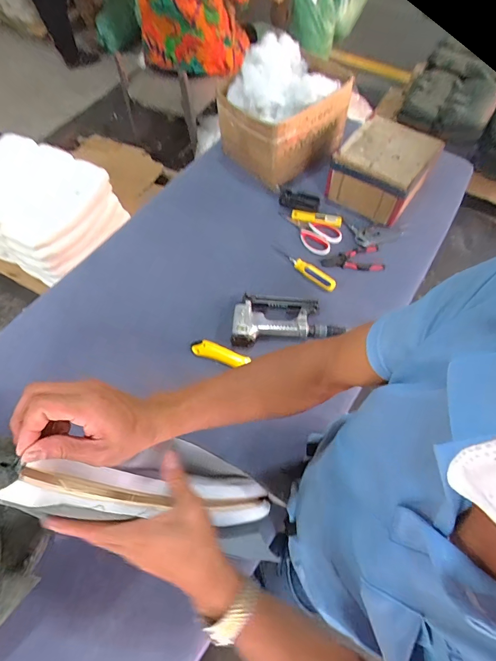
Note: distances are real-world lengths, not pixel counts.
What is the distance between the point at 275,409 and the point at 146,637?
51.3 centimetres

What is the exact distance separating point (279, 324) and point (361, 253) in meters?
0.291

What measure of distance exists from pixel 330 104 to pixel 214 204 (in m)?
0.372

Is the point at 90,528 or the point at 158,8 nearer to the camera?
the point at 90,528

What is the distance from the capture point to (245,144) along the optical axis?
94.8 centimetres

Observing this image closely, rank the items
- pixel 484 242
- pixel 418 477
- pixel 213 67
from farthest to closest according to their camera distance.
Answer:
pixel 213 67
pixel 484 242
pixel 418 477

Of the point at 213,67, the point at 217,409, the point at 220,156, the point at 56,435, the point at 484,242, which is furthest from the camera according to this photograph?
the point at 213,67

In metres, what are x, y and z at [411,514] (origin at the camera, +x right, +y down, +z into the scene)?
(0.118, 0.133, 0.249)

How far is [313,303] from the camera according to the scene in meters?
0.811

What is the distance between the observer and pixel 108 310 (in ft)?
2.785

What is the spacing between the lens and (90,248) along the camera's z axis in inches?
56.04

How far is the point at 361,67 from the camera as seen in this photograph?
1.864 meters

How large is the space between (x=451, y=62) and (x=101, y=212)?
1.764 meters

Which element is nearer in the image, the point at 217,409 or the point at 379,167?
the point at 217,409

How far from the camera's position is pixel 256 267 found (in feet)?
2.925

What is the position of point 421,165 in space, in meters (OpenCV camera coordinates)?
(0.412, -0.391, 0.816)

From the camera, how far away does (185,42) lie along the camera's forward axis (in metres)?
1.779

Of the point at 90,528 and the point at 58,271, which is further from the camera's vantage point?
the point at 58,271

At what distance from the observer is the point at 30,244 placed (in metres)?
1.404

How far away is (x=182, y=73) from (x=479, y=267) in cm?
187.3

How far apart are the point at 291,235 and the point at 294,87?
0.350 meters

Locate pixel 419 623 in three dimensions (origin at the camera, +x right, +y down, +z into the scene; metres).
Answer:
(0.116, 0.198, 0.233)

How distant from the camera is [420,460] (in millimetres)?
263
